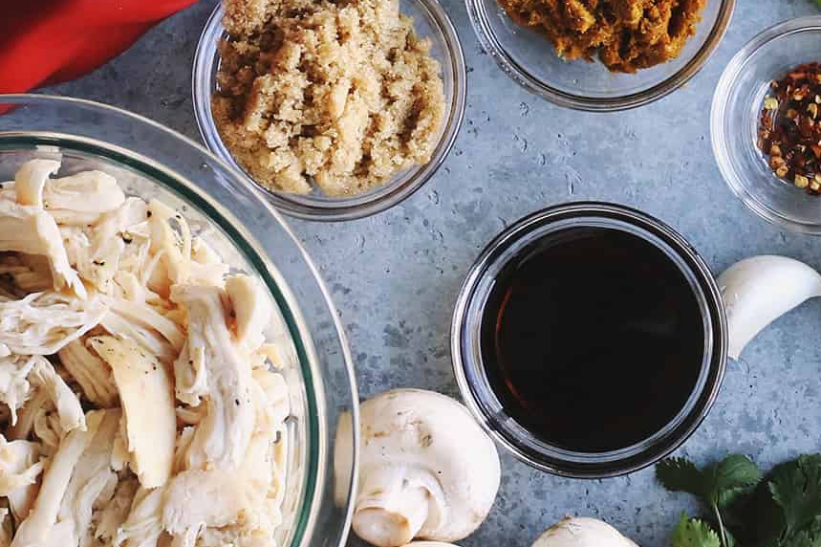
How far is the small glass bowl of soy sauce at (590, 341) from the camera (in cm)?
74.1
